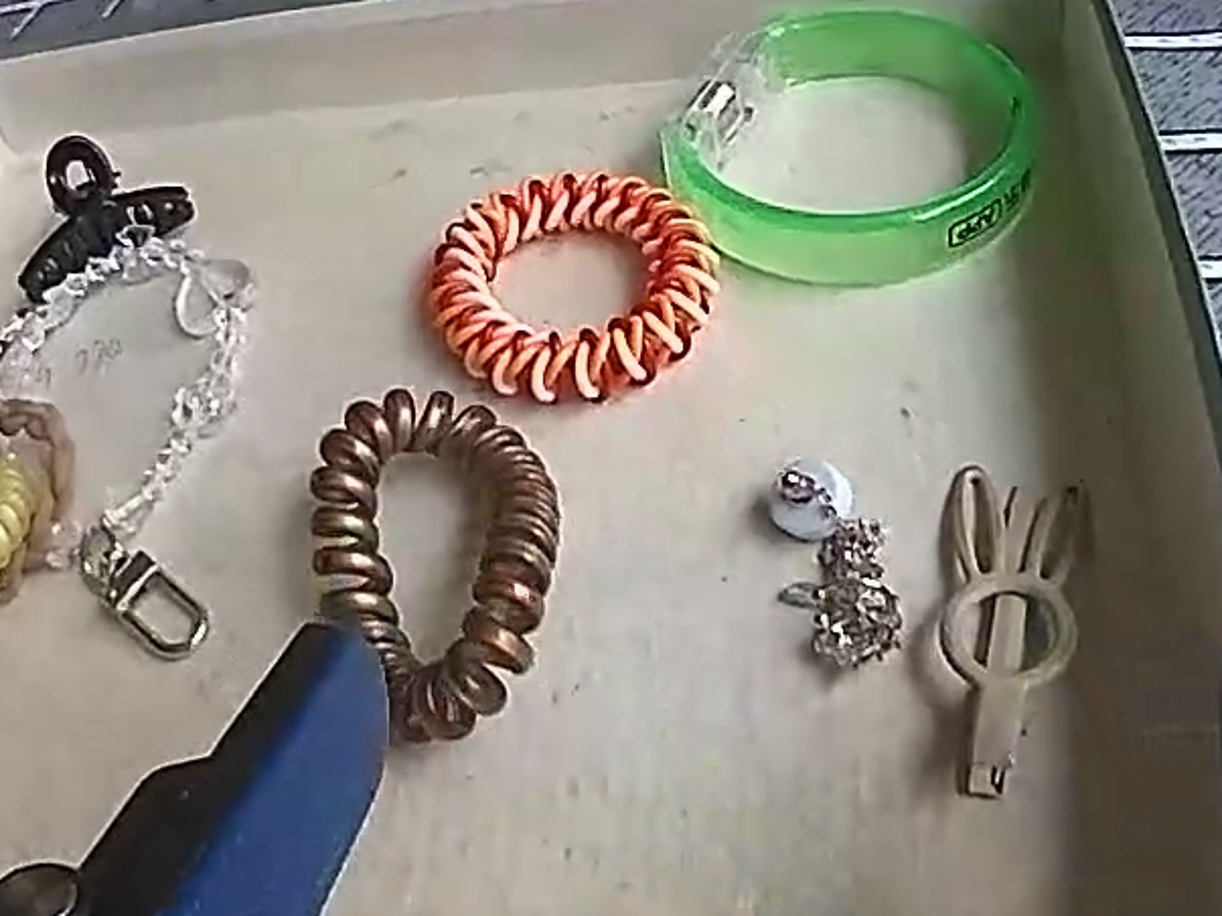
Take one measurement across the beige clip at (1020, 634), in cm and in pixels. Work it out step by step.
Real size ≈ 2.1 cm
Edge pixels: (932, 631), (1076, 637)
Apparent size = √((1076 − 932)² + (637 − 631)²) = 144 px
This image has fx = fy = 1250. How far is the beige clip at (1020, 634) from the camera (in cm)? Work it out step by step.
Depth = focal length × real size ÷ apparent size = 1250 × 2.1 ÷ 144 = 18.2 cm
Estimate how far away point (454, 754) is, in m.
0.170
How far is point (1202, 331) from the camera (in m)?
0.174
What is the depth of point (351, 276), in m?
0.245
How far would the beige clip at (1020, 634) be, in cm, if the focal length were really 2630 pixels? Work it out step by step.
Depth = focal length × real size ÷ apparent size = 2630 × 2.1 ÷ 144 = 38.4 cm
